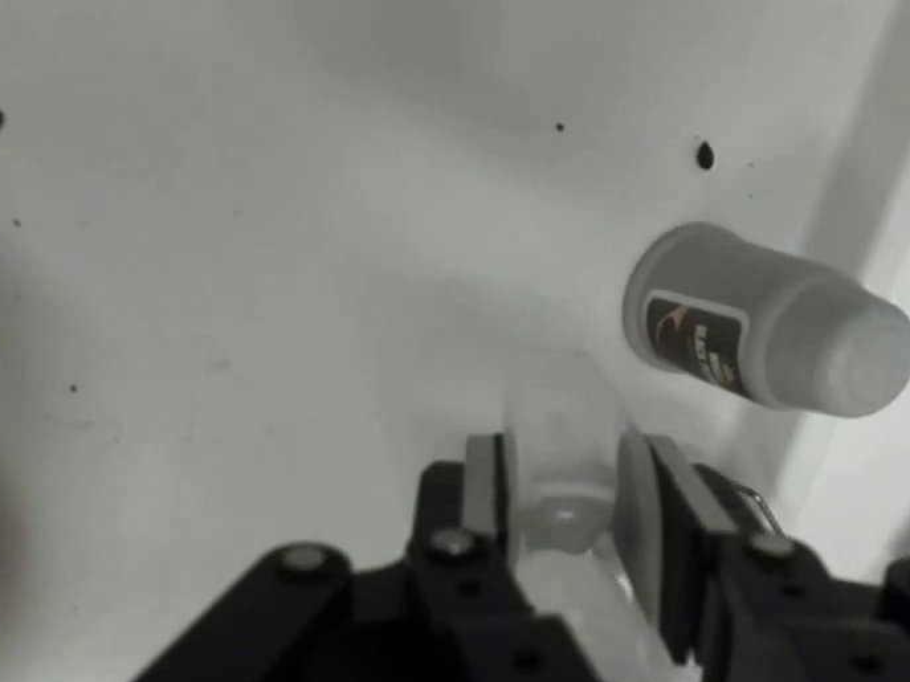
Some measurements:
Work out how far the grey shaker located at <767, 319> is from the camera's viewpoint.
9.0 inches
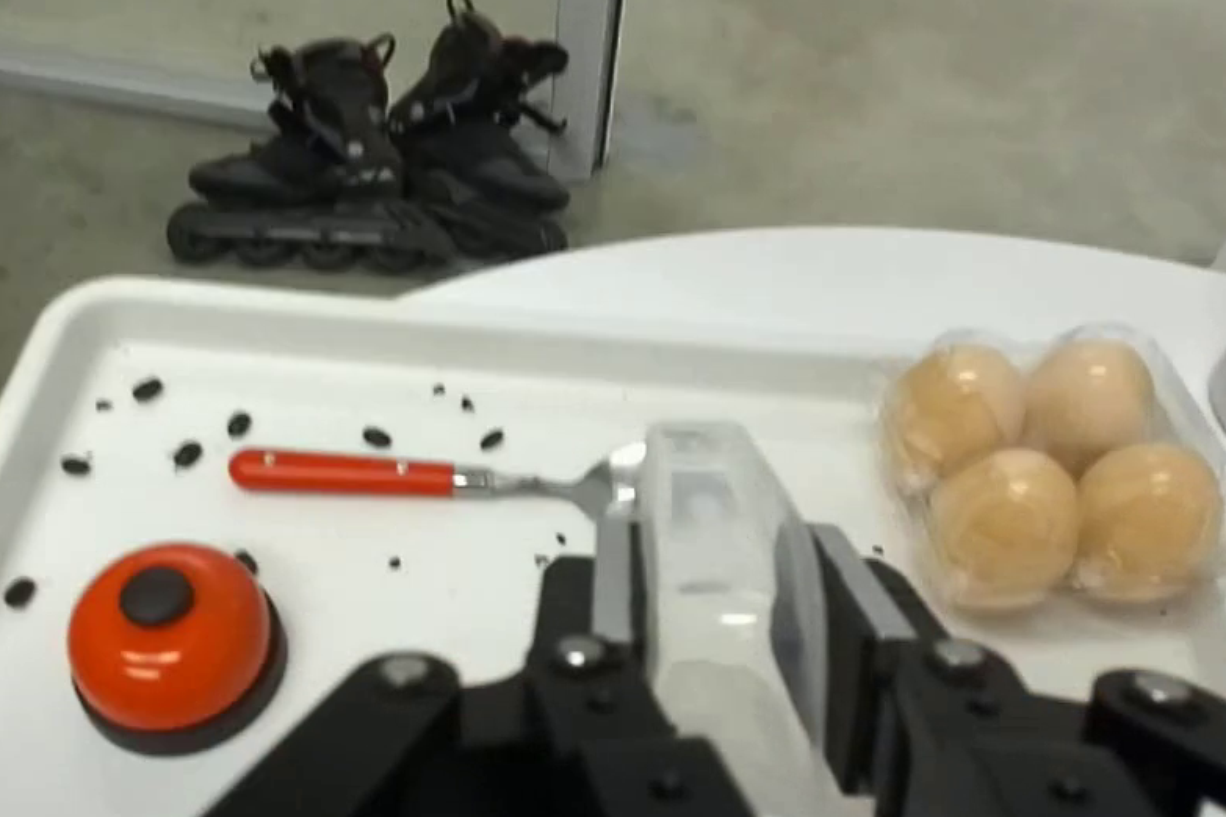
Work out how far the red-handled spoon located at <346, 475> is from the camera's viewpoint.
17.0 inches
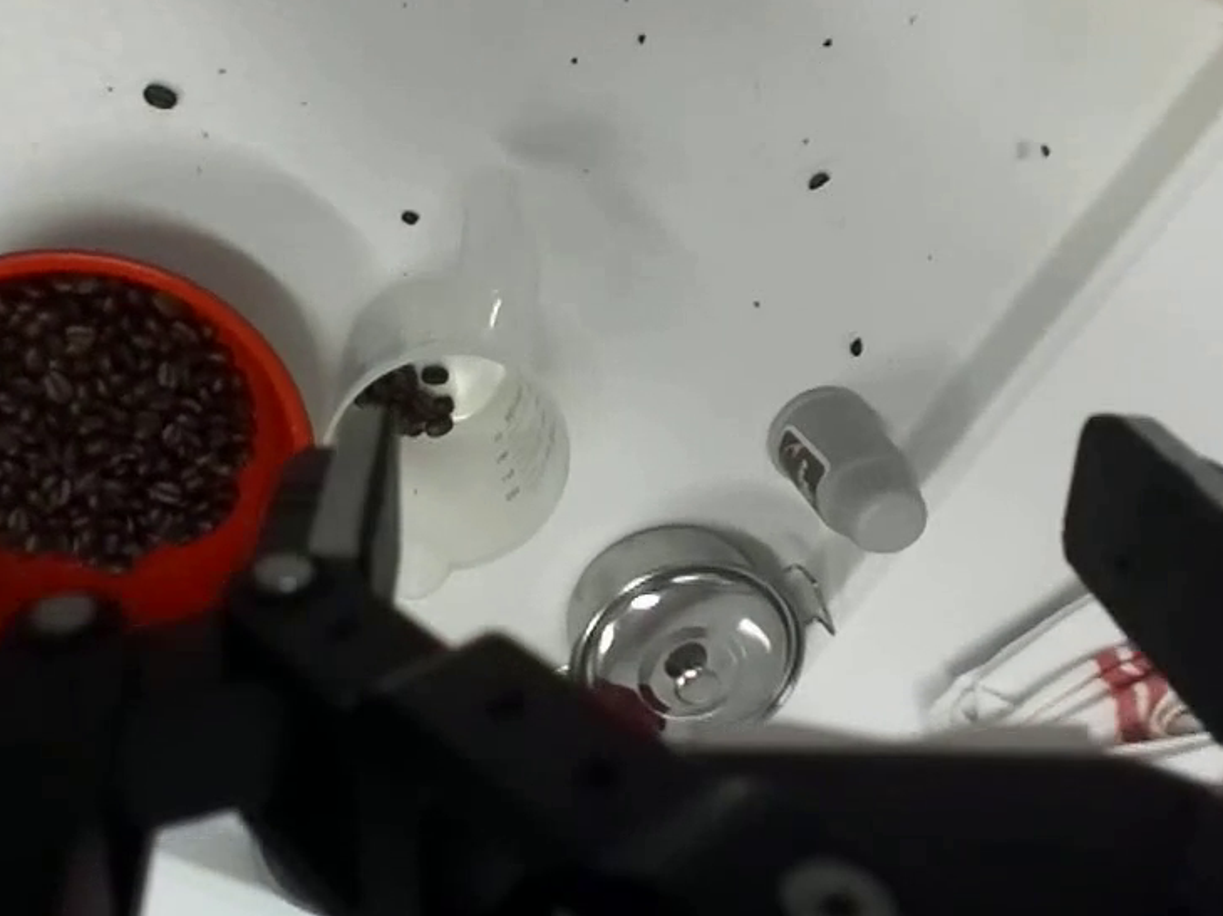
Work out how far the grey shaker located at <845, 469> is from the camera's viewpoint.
17.8 inches
